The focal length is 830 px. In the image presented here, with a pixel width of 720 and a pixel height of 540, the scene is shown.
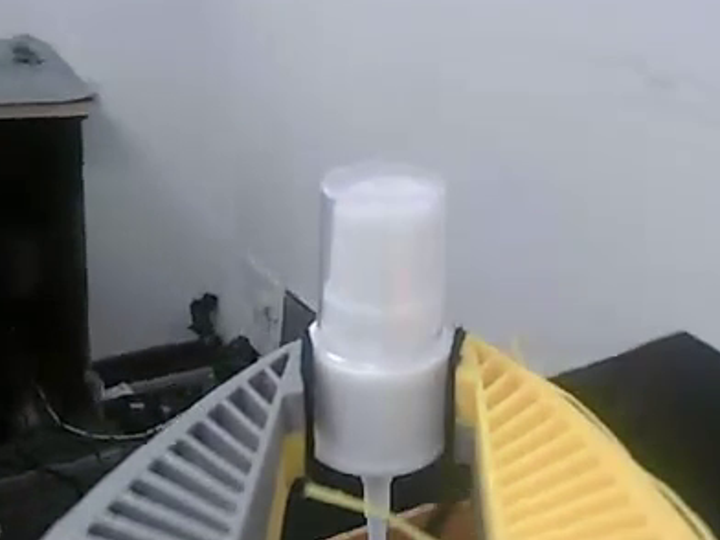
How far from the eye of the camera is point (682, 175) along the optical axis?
790 millimetres

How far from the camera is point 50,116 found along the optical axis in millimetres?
1583

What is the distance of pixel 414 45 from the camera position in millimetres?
1152

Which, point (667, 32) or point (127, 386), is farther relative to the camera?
point (127, 386)

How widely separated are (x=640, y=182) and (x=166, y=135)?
3.965ft

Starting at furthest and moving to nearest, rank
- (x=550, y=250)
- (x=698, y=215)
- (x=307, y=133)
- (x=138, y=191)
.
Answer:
1. (x=138, y=191)
2. (x=307, y=133)
3. (x=550, y=250)
4. (x=698, y=215)

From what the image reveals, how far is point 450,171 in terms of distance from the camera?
3.670 feet

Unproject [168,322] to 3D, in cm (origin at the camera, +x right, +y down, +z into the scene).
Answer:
(-43.9, 11.9, 196.5)

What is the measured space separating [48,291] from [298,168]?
1.983 feet

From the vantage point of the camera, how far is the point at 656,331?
2.772 ft

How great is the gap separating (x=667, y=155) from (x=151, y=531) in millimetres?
794

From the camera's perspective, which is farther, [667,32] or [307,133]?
[307,133]

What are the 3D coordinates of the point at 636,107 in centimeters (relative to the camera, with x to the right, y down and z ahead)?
(28.3, -16.6, 82.9)

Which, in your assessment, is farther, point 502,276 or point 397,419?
point 502,276

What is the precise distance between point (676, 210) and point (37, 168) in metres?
1.249

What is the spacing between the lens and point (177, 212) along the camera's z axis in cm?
186.9

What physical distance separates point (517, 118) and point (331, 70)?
0.467 metres

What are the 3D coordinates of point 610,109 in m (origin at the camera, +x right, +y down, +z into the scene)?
(0.265, -0.170, 0.857)

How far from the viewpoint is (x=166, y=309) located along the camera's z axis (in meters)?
1.952

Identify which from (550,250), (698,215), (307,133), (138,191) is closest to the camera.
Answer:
(698,215)

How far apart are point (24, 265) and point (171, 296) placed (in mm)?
343

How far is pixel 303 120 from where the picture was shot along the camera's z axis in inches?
58.04

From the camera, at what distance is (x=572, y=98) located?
2.965 feet
